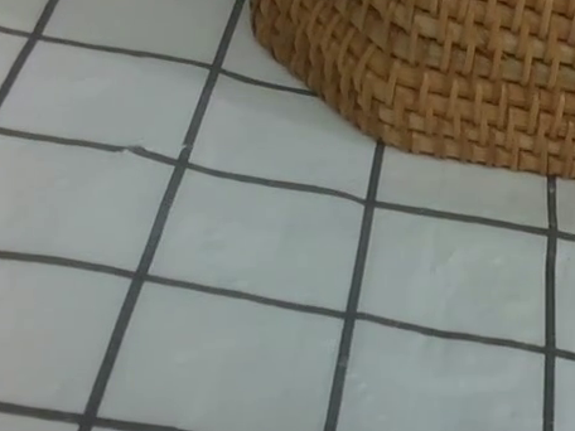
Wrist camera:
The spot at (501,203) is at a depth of 29.8 cm.
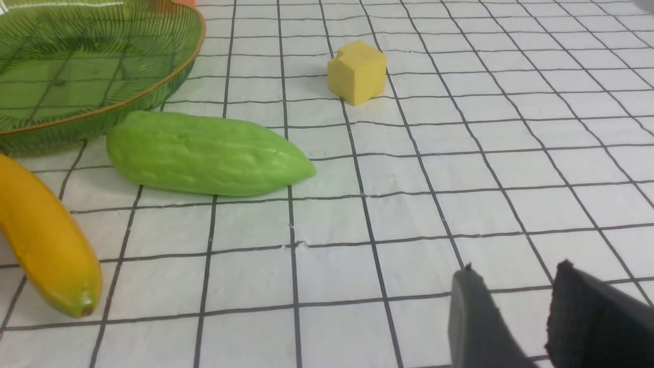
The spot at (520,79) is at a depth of 42.9 cm.
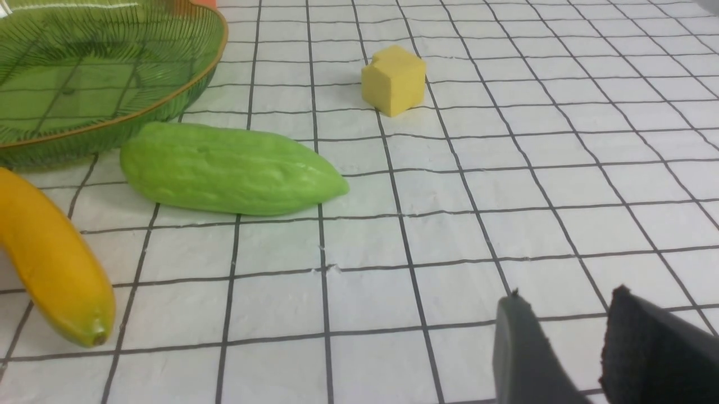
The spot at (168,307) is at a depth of 25.4 cm.
